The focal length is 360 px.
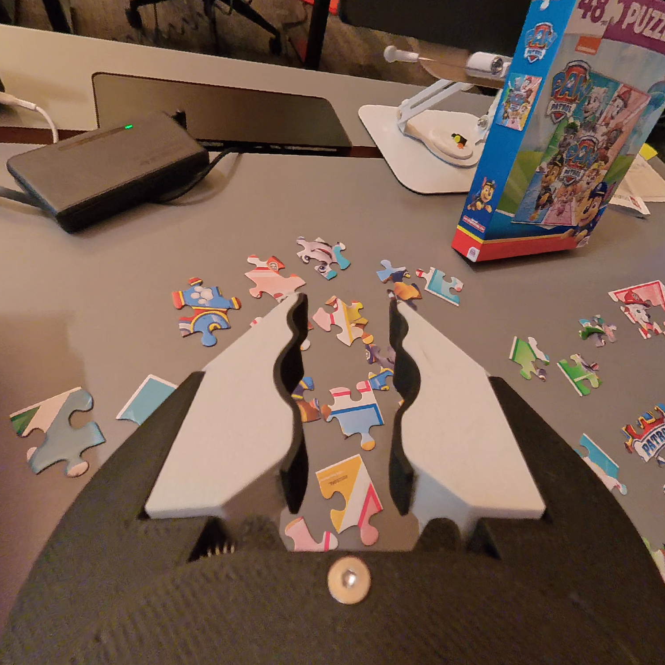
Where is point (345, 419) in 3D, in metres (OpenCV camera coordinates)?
(0.010, 0.063, 0.254)

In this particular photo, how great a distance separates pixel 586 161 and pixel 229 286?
352 mm

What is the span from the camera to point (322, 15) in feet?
5.410

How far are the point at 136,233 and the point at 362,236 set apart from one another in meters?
0.195

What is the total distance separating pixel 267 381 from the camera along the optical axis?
93 mm

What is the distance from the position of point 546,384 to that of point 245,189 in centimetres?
33.7

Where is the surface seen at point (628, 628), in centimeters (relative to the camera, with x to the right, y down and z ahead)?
(4.1, 4.1, 4.6)

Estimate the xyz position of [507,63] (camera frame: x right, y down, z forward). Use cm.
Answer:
(14.6, -22.3, 28.9)

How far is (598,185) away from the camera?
35.8 cm

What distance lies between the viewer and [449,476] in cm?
6.7

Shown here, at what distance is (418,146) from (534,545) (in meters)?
0.495

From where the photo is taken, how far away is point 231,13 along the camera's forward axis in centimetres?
195.0

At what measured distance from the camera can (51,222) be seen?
278mm

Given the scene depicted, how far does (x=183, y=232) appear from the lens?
0.303 meters

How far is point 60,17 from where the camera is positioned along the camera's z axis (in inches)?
55.37

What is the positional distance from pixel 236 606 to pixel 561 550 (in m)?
0.050

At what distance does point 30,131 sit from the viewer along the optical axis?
319 millimetres
